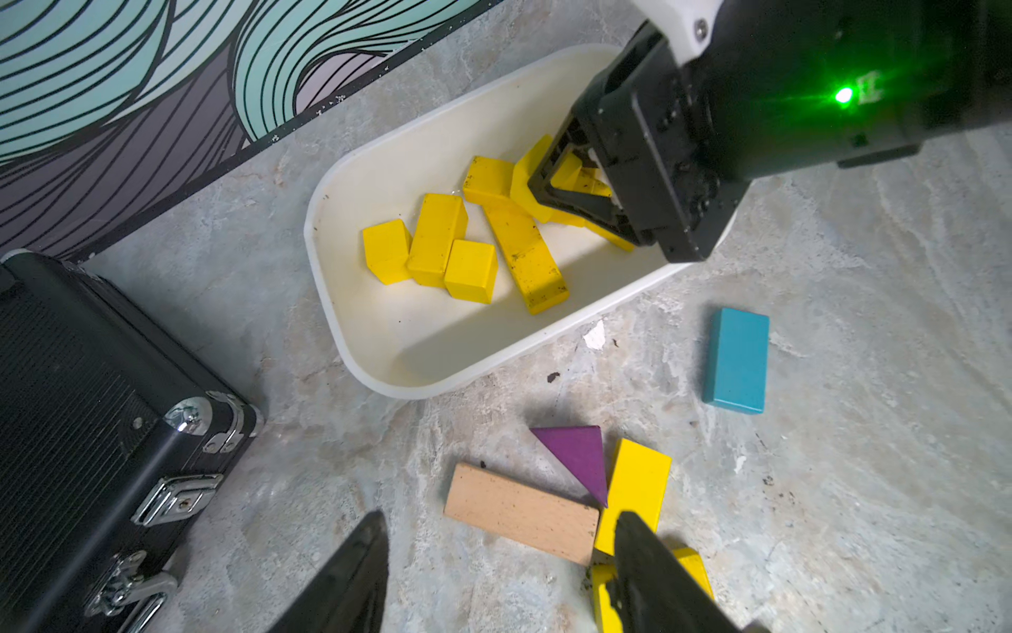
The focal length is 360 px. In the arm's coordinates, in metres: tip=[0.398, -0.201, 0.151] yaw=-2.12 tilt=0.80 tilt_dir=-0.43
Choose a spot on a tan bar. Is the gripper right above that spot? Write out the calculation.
Tan bar: at (519, 512)
Spot straight below the gripper: (526, 481)
Offset right in the image ~ -0.005 m
Offset up in the image ~ -0.015 m
Image right, in the arm's axes = (cos(yaw), sin(yaw)) = (cos(-2.12), sin(-2.12)) = (-0.522, -0.853)
Image up, in the arm's axes = (-sin(yaw), cos(yaw)) = (0.853, -0.522)
Move = offset right * image right + offset up * image up = -0.005 * (-0.522, -0.853) + (-0.015) * (0.853, -0.522) = (-0.010, 0.012) m
Target = tip + move = (0.398, -0.201) + (-0.010, 0.012) = (0.388, -0.189) m
Length of the move = sqrt((-0.010)**2 + 0.012**2) = 0.016 m
Lined up (within 0.02 m)? 0.016 < 0.02, so yes
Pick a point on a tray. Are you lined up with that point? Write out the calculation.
Tray: at (428, 340)
Spot straight below the gripper: (526, 481)
Offset right in the image ~ -0.070 m
Offset up in the image ~ 0.089 m
Image right, in the arm's axes = (cos(yaw), sin(yaw)) = (cos(-2.12), sin(-2.12)) = (-0.522, -0.853)
Image up, in the arm's axes = (-sin(yaw), cos(yaw)) = (0.853, -0.522)
Move = offset right * image right + offset up * image up = -0.070 * (-0.522, -0.853) + 0.089 * (0.853, -0.522) = (0.112, 0.013) m
Target = tip + move = (0.398, -0.201) + (0.112, 0.013) = (0.510, -0.188) m
Length of the move = sqrt(0.112**2 + 0.013**2) = 0.113 m
Lined up (within 0.02 m)? 0.113 >= 0.02, so no
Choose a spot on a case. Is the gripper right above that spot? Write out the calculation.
Case: at (82, 384)
Spot straight below the gripper: (526, 481)
Offset right in the image ~ -0.261 m
Offset up in the image ~ 0.055 m
Image right, in the arm's axes = (cos(yaw), sin(yaw)) = (cos(-2.12), sin(-2.12)) = (-0.522, -0.853)
Image up, in the arm's axes = (-sin(yaw), cos(yaw)) = (0.853, -0.522)
Move = offset right * image right + offset up * image up = -0.261 * (-0.522, -0.853) + 0.055 * (0.853, -0.522) = (0.183, 0.194) m
Target = tip + move = (0.398, -0.201) + (0.183, 0.194) = (0.581, -0.007) m
Length of the move = sqrt(0.183**2 + 0.194**2) = 0.267 m
Lined up (within 0.02 m)? 0.267 >= 0.02, so no
